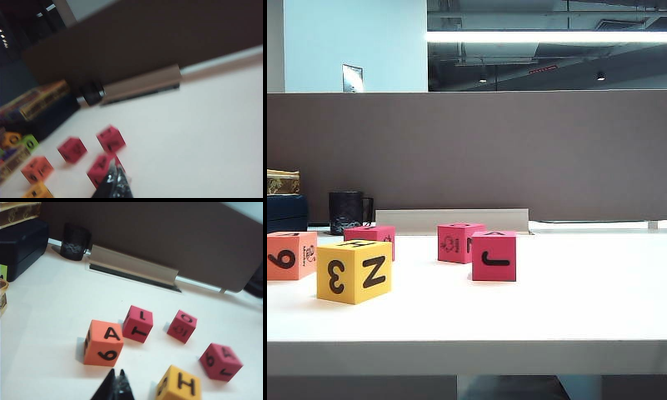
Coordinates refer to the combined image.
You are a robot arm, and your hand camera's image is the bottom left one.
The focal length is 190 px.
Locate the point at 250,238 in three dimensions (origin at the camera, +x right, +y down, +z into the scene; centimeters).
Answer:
(50.4, -27.2, 81.7)

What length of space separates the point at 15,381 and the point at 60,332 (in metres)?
0.108

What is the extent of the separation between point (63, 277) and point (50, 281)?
4.7cm

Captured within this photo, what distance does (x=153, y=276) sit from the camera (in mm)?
786

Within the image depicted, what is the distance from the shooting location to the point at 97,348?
0.282 m

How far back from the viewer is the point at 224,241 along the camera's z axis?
31.50 inches

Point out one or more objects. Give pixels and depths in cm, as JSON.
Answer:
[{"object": "yellow block", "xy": [179, 384], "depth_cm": 26.0}, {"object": "orange block", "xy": [102, 342], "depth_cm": 27.9}]

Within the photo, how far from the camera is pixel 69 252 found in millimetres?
619

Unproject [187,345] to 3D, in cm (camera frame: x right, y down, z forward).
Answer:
(12.5, 10.4, 44.4)

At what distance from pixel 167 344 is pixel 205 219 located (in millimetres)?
556

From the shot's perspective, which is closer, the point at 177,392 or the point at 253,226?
the point at 177,392

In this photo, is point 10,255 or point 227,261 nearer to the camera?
point 10,255

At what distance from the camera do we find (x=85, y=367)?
0.956 feet

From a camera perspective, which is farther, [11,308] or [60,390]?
[11,308]

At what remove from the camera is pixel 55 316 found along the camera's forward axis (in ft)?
1.197

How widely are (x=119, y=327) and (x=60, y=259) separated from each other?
15.54 inches

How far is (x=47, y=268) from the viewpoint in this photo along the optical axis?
1.698ft

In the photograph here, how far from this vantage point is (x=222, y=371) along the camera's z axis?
0.366 m
